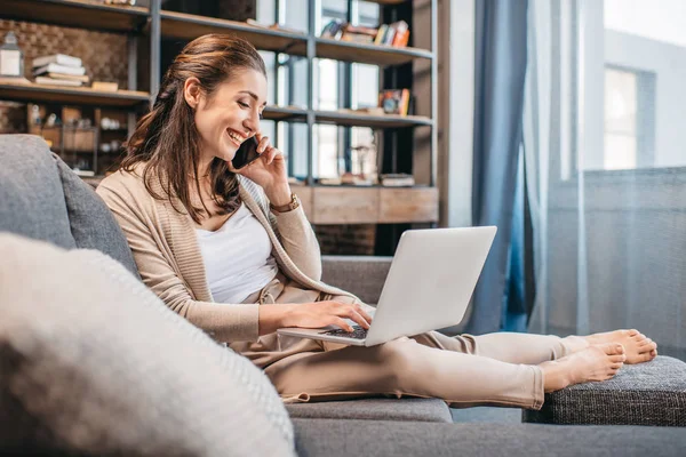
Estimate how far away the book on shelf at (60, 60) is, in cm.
318.0
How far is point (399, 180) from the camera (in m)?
3.822
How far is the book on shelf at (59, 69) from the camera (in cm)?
315.8
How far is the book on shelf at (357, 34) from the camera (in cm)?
378.9
